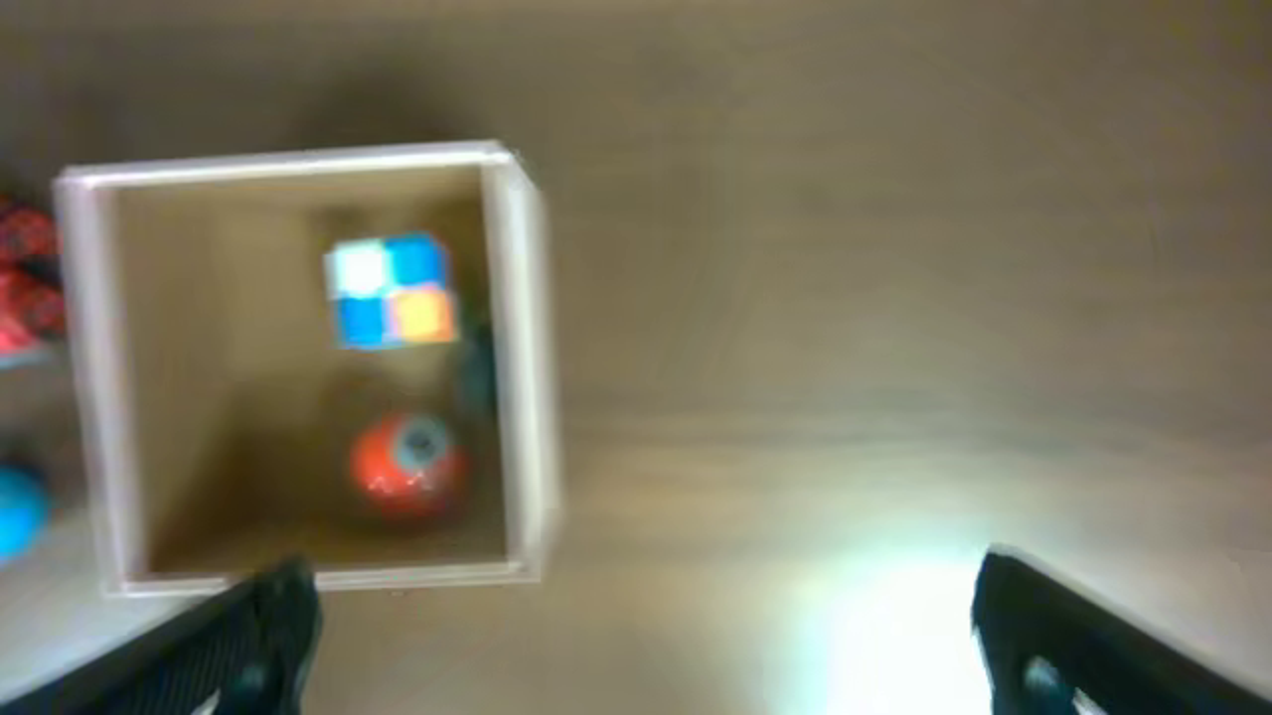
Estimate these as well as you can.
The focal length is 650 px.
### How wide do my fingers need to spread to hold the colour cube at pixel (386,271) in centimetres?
6.0

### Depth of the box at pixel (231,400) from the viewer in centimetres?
37.9

